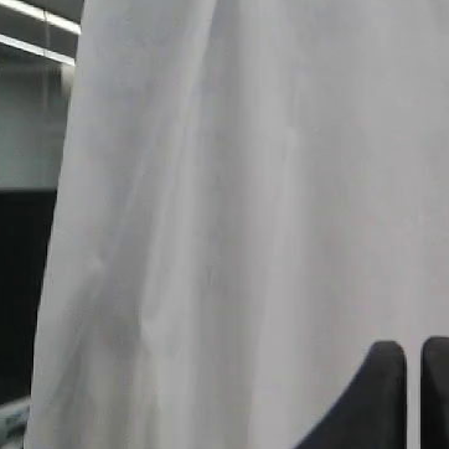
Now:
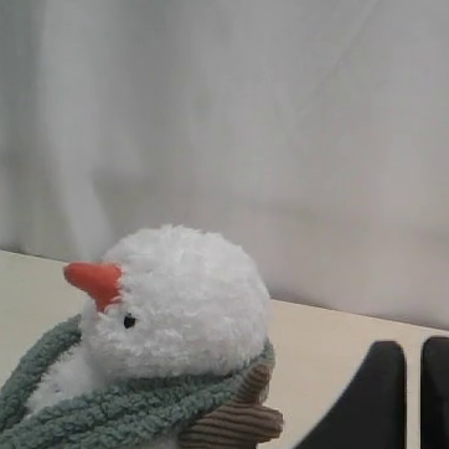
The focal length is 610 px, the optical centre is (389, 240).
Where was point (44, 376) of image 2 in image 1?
out of view
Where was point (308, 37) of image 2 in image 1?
hidden
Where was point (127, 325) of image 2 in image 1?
out of view
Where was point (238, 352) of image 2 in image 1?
out of view
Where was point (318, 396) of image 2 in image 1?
out of view
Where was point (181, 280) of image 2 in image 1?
out of view
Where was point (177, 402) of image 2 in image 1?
out of view
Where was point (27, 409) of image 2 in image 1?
out of view
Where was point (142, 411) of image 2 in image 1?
out of view
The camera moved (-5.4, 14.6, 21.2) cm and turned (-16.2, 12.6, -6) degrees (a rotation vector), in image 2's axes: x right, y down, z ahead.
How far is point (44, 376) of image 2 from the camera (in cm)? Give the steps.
Same point in image 1: out of view, so can't triangulate
Depth by eye ~ 35.3 cm
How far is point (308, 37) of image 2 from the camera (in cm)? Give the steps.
Same point in image 1: hidden, so can't triangulate
Depth by eye ~ 65.2 cm
